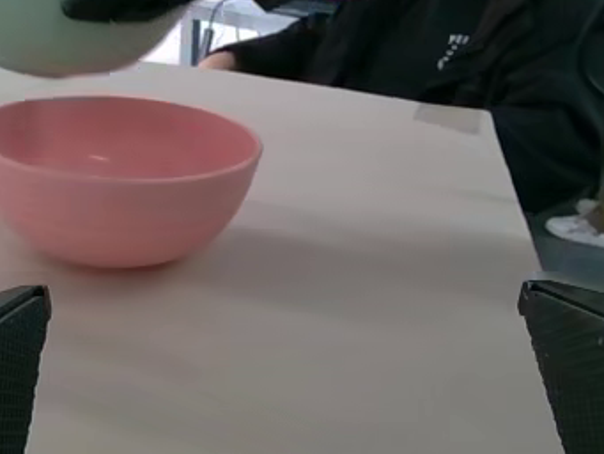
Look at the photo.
1. Depth reading at the surface at 466,265? In m, please. Just the number.
0.369
2. how far away is the surface at 22,219 from the camera in this shot
In m, please. Just the number.
0.279
3. So how far is the surface at 22,219 from the surface at 62,29? In m, please. Just the number.
0.079
4. What's the camera depth reading for the surface at 424,337? In m, please. Just the number.
0.296
5. Tell me how far it is between the surface at 466,265 and the surface at 181,211. In m, please. Just the number.
0.161
